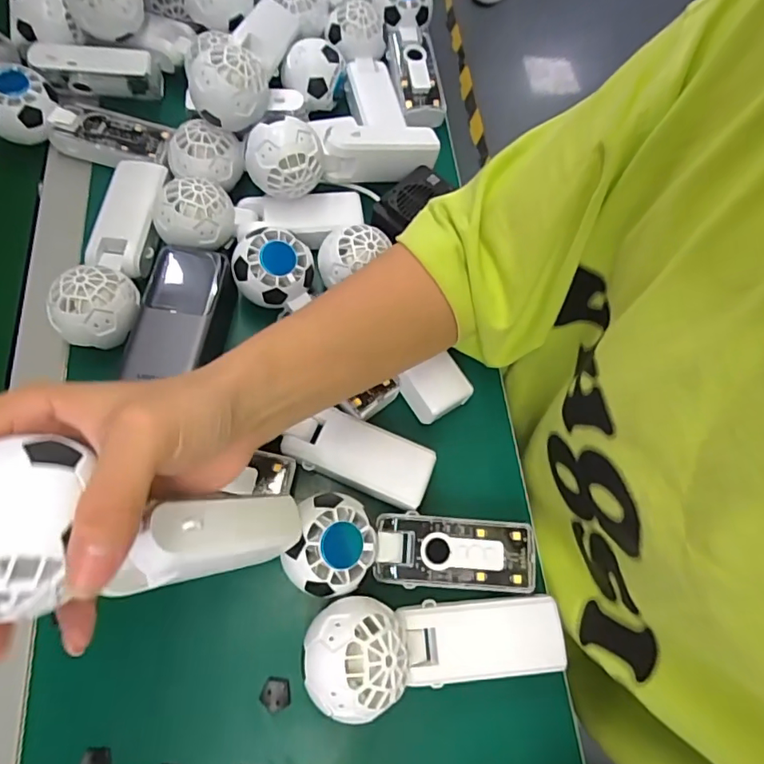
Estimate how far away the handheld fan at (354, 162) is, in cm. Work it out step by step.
Opposite edges: (244, 157), (438, 157)
Actual size ≈ 16.7 cm
Size in pixels = 438 − 244 = 194 px
Focal length ≈ 520 px
Distance from the camera = focal length × actual size / size in pixels = 520 × 16.7 / 194 = 44.8 cm
